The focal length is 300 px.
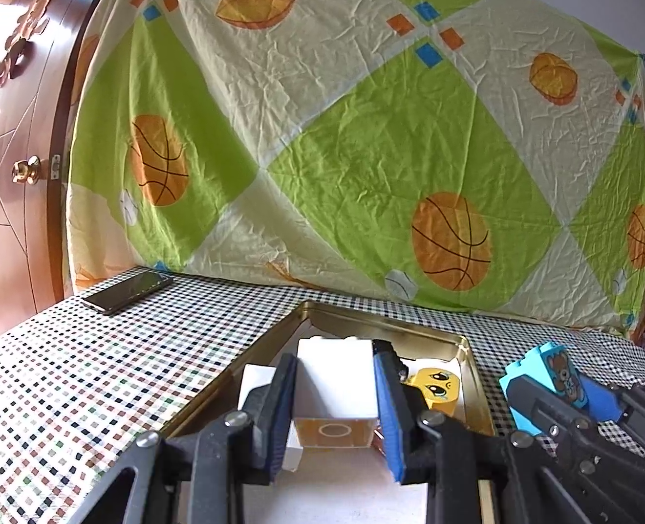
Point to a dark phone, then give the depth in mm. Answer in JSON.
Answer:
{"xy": [128, 292], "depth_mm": 389}

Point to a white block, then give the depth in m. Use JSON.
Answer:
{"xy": [336, 382], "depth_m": 0.107}

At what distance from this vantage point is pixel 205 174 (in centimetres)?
45.6

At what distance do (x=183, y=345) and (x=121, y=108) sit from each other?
1.525ft

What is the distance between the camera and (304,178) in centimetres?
45.0

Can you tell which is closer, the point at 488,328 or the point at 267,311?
the point at 267,311

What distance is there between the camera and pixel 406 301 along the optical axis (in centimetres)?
51.2

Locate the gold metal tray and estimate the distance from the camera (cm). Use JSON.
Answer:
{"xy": [461, 343], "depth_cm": 30.0}

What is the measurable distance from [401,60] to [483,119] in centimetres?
16.4

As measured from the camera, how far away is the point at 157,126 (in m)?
0.424

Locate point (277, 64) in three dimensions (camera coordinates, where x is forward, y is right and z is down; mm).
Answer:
(397, -73, -315)

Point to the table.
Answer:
[75,368]

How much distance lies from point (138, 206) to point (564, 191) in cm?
78.6

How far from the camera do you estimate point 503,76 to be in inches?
14.90

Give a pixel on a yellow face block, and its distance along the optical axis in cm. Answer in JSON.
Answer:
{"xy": [439, 387], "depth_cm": 20.1}

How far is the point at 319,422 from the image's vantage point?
3.85 inches

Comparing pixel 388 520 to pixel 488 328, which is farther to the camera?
pixel 488 328

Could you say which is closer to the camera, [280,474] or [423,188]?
[280,474]

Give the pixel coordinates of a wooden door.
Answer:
[6, 172]

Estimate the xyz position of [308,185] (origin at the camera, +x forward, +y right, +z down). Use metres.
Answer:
(0.453, -0.023, -0.119)

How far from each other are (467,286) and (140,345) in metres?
0.496

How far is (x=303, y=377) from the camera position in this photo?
11.0 centimetres

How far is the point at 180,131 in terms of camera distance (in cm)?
43.2
